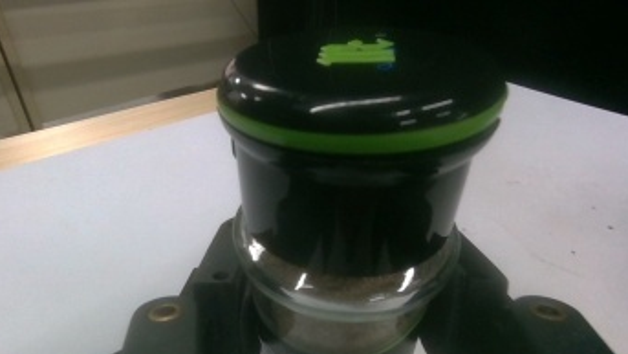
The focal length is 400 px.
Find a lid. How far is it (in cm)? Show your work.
Location: (335, 90)
Edges: (218, 91), (506, 91)
Size in pixels = 506 − 218 = 288 px
True size ≈ 3.7 cm
Distance = focal length × true size ÷ size in pixels = 400 × 3.7 ÷ 288 = 5.1 cm
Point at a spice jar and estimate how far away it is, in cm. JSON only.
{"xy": [361, 107], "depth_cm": 4.6}
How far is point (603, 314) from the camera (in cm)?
19.9
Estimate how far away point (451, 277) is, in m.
0.073
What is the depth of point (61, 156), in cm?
29.4
